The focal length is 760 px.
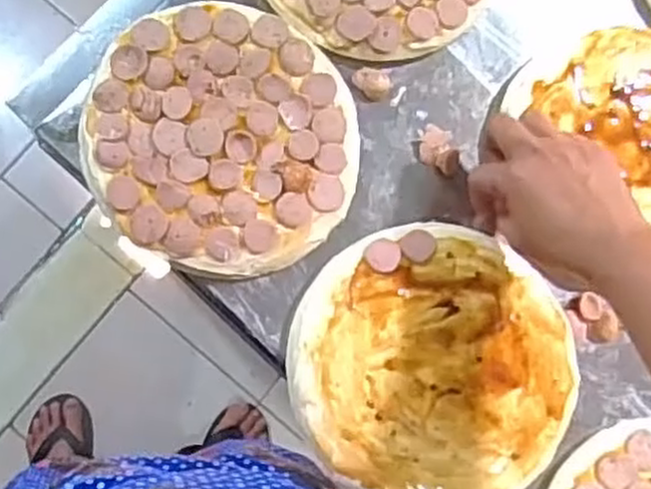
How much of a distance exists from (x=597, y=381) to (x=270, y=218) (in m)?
0.281

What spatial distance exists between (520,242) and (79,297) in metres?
0.979

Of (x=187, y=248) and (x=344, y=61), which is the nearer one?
(x=187, y=248)

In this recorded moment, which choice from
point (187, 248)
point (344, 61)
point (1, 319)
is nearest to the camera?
point (187, 248)

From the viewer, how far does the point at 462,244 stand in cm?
57.4

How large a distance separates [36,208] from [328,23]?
914mm

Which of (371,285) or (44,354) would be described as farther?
(44,354)

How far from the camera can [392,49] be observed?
59.0 centimetres

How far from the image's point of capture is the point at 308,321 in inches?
21.61

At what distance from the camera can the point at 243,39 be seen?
56.0 cm

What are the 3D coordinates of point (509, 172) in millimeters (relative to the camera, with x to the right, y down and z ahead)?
(121, -48, 521)

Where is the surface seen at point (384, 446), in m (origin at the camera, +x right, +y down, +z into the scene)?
(0.039, 0.140, 0.544)

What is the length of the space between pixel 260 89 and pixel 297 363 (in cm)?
20.4

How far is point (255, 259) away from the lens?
1.787 ft

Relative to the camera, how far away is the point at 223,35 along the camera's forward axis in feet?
1.828

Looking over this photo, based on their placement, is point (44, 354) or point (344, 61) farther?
point (44, 354)

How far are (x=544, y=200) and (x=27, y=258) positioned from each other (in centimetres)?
105.7

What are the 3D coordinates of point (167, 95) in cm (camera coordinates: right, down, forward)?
(-11.6, -11.0, 54.3)

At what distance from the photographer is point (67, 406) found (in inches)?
49.69

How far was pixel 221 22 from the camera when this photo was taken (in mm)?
558

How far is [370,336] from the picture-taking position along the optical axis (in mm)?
555

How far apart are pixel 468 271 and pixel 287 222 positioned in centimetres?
13.7

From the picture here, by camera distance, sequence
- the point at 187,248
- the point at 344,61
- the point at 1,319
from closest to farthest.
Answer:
1. the point at 187,248
2. the point at 344,61
3. the point at 1,319
